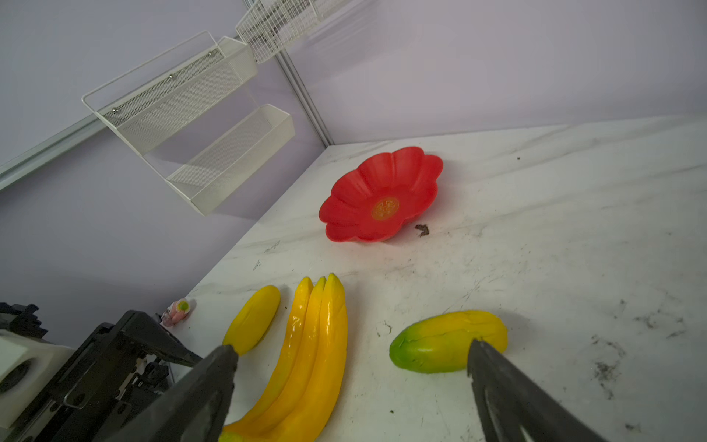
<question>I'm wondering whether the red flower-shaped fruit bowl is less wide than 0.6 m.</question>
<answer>Yes.</answer>
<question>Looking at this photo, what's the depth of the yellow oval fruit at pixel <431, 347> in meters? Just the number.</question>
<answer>0.249</answer>
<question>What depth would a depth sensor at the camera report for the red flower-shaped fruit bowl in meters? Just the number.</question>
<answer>0.541</answer>
